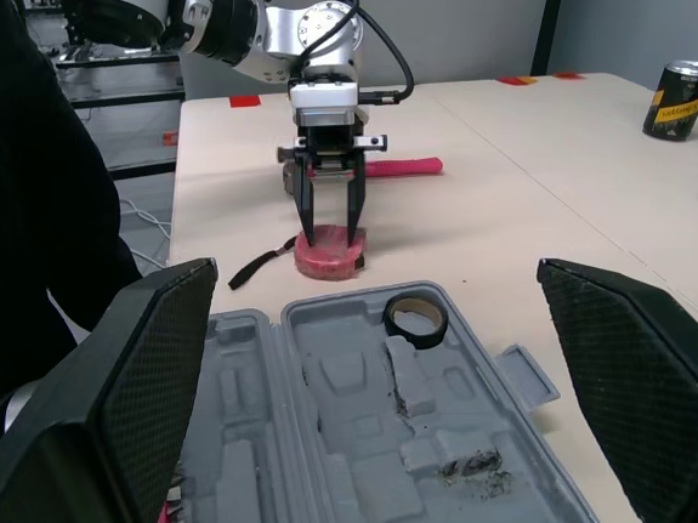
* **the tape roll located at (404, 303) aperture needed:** 43 millimetres
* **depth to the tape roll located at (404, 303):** 329 millimetres
